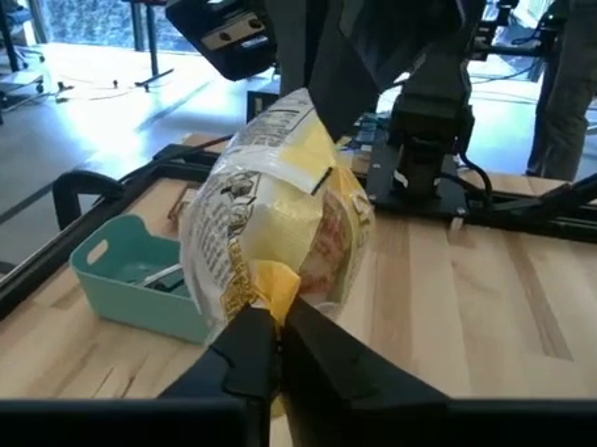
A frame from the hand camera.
the snack bag est. width: 5.5 centimeters
measured depth of the snack bag: 10.3 centimeters
